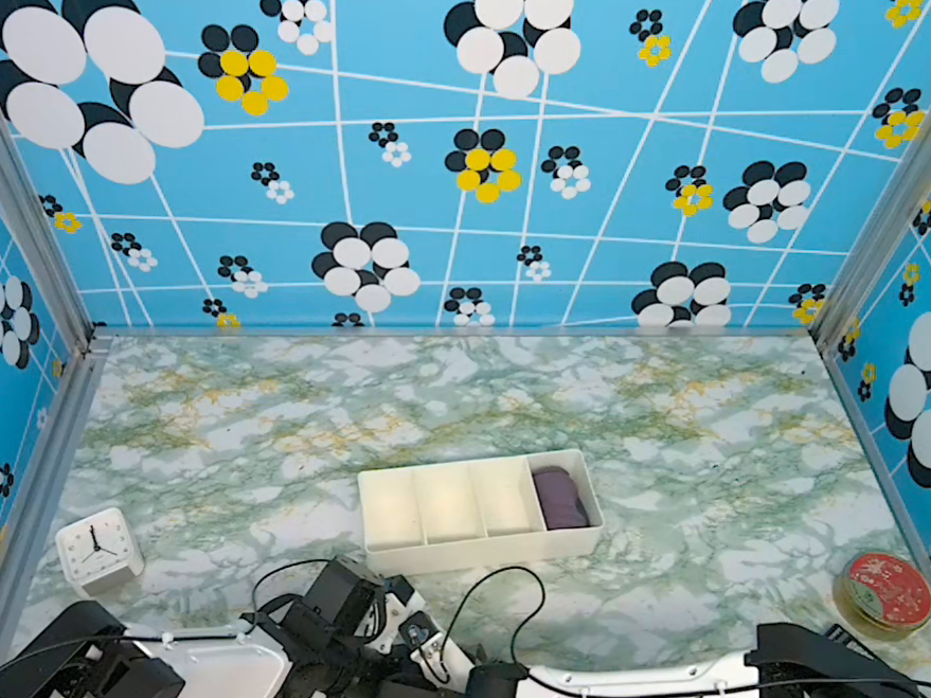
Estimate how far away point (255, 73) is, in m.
0.951
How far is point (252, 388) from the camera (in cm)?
116.2
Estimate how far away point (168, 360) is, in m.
1.192
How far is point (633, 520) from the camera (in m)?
1.014
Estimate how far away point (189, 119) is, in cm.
99.1
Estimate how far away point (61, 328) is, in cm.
122.2
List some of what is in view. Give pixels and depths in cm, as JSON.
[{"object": "round red lid tin", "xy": [879, 595], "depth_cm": 90.3}, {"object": "purple rolled sock", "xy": [559, 498], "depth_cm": 97.0}]
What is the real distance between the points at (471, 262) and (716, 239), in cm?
35.5
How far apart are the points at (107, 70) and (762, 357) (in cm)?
99.3
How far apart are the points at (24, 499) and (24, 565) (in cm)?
13.1
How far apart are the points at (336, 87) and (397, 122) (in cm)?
9.0
